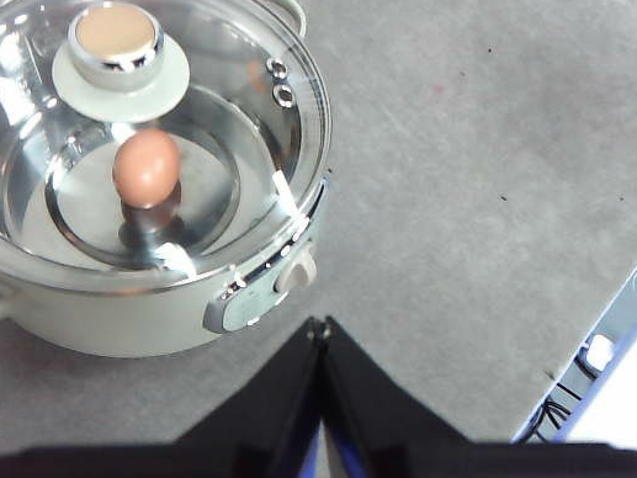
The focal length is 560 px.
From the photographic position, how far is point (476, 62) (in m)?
0.585

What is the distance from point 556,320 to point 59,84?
407 mm

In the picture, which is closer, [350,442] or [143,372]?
[350,442]

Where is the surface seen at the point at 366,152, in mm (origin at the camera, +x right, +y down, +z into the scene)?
(44, -80, 514)

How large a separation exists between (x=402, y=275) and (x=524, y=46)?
320mm

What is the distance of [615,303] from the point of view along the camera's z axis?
1.725ft

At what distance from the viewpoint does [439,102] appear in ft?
1.816

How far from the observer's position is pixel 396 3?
60.4 cm

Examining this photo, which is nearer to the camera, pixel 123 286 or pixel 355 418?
pixel 355 418

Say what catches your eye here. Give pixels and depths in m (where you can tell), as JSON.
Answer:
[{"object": "egg", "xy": [147, 168], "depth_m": 0.364}, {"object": "seated lid", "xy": [120, 125]}]

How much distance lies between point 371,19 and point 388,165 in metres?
0.183

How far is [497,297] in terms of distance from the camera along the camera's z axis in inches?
18.57

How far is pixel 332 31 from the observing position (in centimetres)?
57.1

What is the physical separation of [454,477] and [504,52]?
618mm

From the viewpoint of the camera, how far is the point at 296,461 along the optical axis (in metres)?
0.096

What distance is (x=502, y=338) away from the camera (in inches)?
17.98

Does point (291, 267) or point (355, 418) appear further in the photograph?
point (291, 267)

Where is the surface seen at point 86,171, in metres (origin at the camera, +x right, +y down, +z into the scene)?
(-0.173, -0.050, 0.418)
